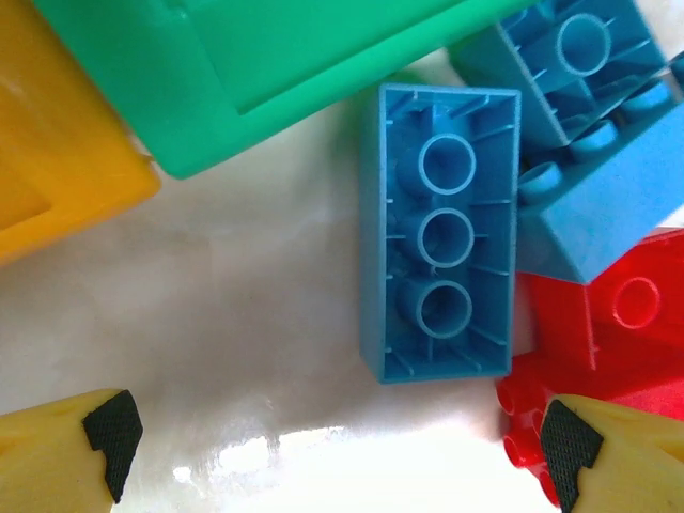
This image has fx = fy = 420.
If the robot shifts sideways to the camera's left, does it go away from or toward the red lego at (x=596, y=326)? Away from
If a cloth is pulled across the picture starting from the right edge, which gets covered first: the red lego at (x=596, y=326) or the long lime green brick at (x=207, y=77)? The red lego
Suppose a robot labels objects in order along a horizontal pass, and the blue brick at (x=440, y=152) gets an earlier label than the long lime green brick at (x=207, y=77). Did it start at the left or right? Right
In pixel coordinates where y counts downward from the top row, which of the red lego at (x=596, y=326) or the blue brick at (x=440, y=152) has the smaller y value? The blue brick
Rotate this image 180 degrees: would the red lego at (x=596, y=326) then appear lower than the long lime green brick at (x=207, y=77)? No
